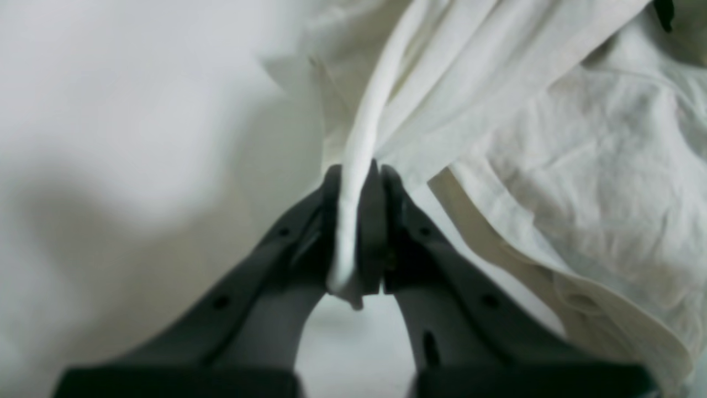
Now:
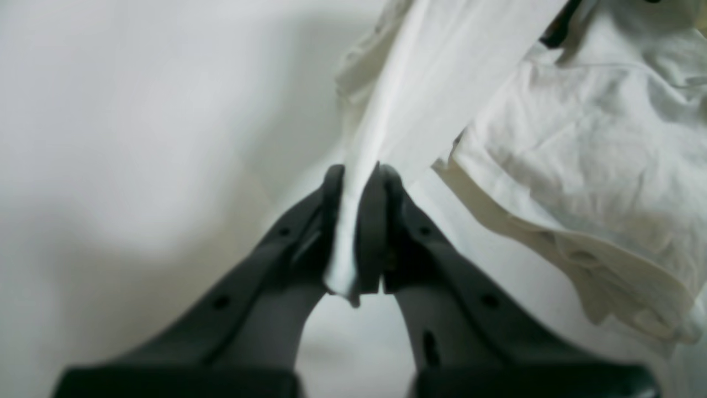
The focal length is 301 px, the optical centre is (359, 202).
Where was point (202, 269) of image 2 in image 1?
[87, 284]
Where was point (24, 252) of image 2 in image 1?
out of view
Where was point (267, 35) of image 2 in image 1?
out of view
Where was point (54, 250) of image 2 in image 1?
out of view
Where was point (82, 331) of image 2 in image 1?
out of view
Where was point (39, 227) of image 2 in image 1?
out of view
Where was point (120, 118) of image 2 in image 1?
out of view
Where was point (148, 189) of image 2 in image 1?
[21, 166]
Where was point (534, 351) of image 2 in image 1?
on the gripper
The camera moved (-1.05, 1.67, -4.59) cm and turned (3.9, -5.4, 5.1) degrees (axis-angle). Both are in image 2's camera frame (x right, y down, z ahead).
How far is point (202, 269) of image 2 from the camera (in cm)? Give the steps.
In image 1: (87, 284)
Lens distortion: small
With the camera's turn undone = (87, 284) rotated by (-3.9, 5.4, -5.1) degrees = (138, 321)
Shift in x = 138 - 202 = -64 px
Pixels from centre = 138 - 359 = -221 px
Depth = (focal length * move right - pixels from centre * move ahead) / shift = (301 * (-1.05) - (-221) * (-4.59)) / (-64) = (-316.05 - 1014.39) / (-64) = -1330.44 / (-64) = 20.8 cm
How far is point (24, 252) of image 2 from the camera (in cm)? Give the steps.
In image 1: out of view, so can't triangulate
Estimated depth: about 20.7 cm
